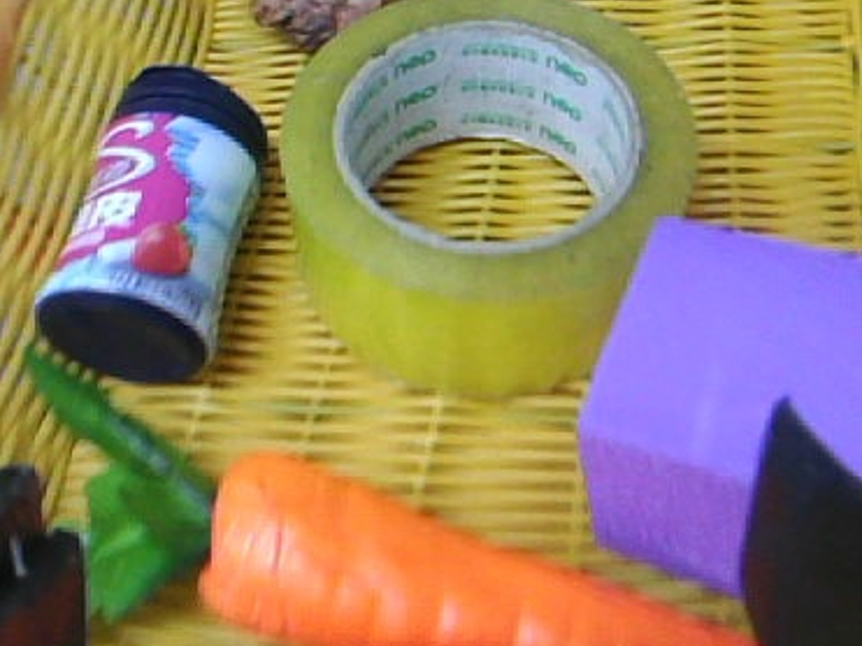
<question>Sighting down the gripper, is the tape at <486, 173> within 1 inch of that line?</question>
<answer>No</answer>
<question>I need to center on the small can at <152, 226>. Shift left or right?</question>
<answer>left</answer>
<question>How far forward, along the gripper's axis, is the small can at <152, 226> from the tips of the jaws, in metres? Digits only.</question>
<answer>0.183</answer>
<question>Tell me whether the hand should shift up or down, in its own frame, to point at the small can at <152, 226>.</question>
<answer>down</answer>
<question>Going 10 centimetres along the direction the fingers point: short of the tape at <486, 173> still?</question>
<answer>Yes</answer>
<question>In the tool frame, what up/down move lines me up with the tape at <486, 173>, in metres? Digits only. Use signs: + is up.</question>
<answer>-0.040</answer>
